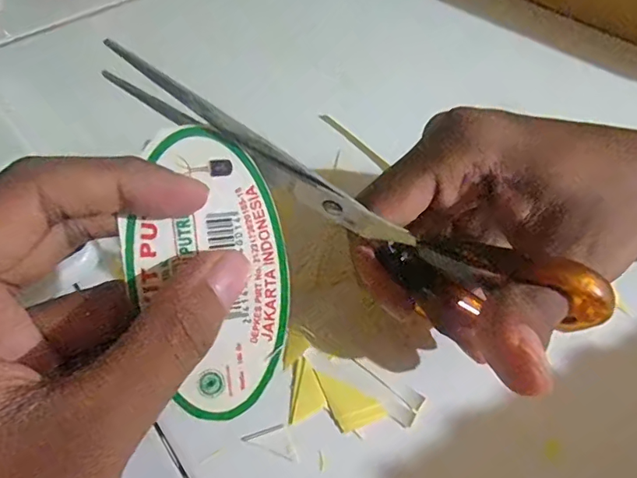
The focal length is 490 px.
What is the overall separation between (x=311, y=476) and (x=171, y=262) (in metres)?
0.10

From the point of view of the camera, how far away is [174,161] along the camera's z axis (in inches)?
5.71

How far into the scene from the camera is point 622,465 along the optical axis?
197 millimetres

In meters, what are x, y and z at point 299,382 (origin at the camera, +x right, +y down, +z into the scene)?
(-0.008, 0.061, 0.208)

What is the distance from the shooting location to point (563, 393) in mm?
212

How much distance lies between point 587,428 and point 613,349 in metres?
0.04

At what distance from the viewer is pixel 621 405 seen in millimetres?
210

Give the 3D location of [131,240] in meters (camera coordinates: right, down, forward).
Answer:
(-0.055, 0.000, 0.144)

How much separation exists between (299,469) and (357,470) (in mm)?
22

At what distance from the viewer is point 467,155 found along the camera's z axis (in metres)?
0.17

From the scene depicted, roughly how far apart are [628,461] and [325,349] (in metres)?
0.13

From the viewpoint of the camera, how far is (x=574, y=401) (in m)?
0.21

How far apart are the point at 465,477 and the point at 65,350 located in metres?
0.15

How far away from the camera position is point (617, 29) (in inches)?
13.46

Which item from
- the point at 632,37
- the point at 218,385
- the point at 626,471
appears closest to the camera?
the point at 218,385

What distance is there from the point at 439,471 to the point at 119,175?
16.1 cm

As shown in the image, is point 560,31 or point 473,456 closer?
point 473,456

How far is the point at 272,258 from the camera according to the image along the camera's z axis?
154 mm

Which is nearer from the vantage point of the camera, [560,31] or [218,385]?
[218,385]

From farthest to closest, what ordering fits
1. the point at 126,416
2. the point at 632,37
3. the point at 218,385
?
the point at 632,37
the point at 218,385
the point at 126,416

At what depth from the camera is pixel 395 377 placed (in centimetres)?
21.2

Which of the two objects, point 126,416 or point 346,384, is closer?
point 126,416

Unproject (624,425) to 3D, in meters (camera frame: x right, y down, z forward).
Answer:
(0.128, 0.078, 0.206)
